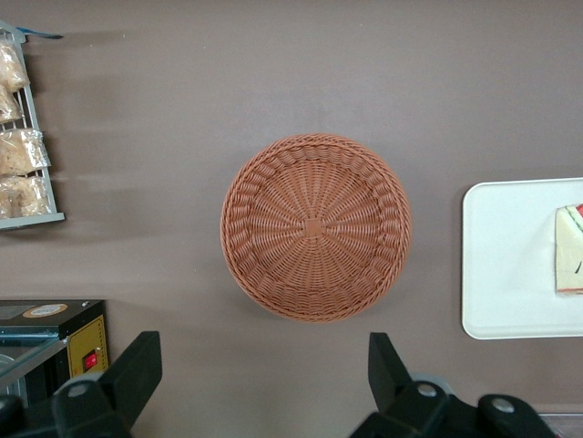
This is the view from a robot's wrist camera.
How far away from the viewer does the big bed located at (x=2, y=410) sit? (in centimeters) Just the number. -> Big bed not visible
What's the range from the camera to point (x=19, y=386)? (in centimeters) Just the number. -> 51.9
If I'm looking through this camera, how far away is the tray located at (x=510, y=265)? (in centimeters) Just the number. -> 58.8
